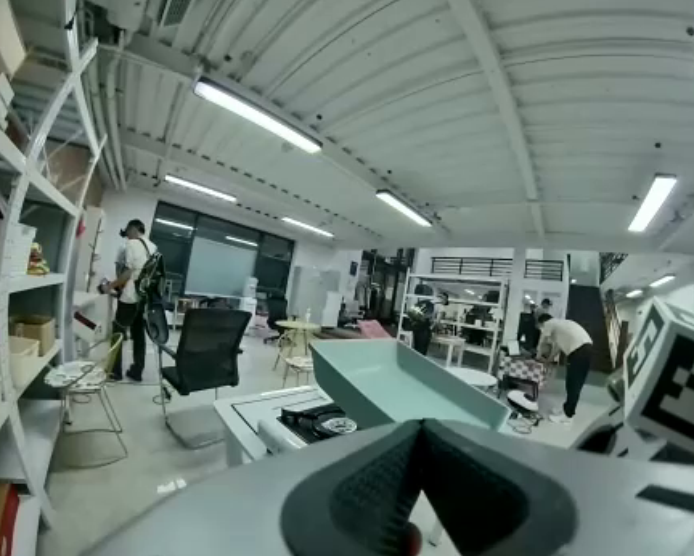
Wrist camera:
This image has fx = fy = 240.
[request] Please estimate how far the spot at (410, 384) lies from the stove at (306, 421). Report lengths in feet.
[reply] 1.1 feet
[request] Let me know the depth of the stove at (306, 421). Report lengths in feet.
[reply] 1.6 feet
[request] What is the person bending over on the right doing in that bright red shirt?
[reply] The shirt is white or cream, not red; they're leaning over something with a checked pattern.
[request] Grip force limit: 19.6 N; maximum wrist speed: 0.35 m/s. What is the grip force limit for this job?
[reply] 19.6 N
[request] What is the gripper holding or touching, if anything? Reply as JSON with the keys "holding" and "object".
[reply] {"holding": true, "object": "pale green tray"}
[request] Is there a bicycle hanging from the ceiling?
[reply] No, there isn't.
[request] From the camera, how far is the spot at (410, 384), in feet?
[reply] 1.0 feet
